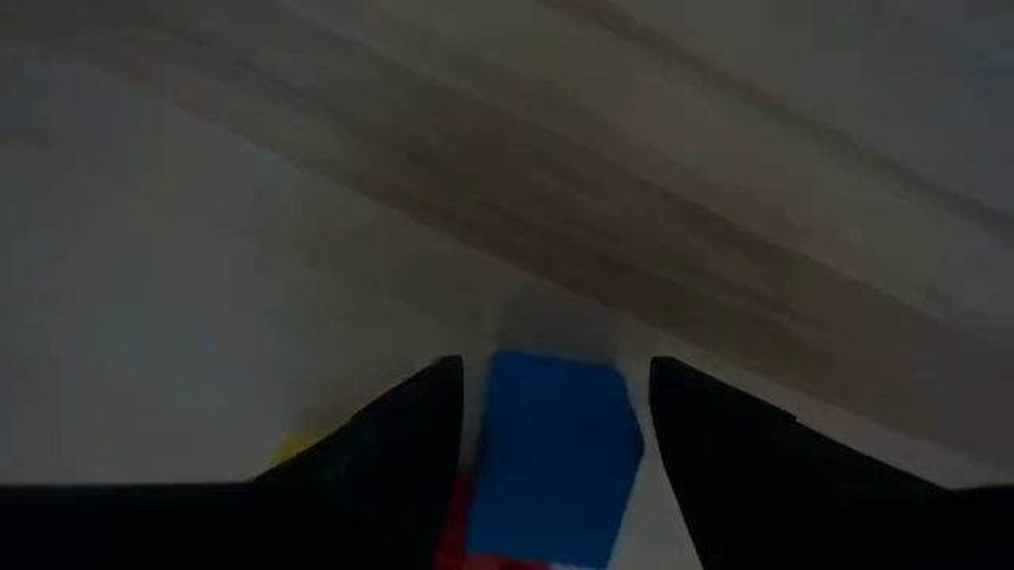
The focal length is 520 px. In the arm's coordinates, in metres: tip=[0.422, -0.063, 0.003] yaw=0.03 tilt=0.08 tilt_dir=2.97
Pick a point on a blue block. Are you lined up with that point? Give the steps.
Blue block: pixel (545, 459)
Where the gripper would land: (562, 374)
Offset right in the image ≈ -0.003 m
Offset up in the image ≈ -0.007 m
Image right, in the arm's axes = (cos(yaw), sin(yaw)) = (cos(0.03), sin(0.03)) = (1.000, 0.030)
Image up, in the arm's axes = (-sin(yaw), cos(yaw)) = (-0.030, 1.000)
Move = offset right × image right + offset up × image up = -0.003 × (1.000, 0.030) + (-0.007) × (-0.030, 1.000) = (-0.003, -0.007) m
New position = tip + move = (0.422, -0.063) + (-0.003, -0.007) = (0.419, -0.070) m
Length of the move = √((-0.003)² + (-0.007)²) = 0.008 m
Lined up (within 0.02 m)? 0.008 < 0.02, so yes
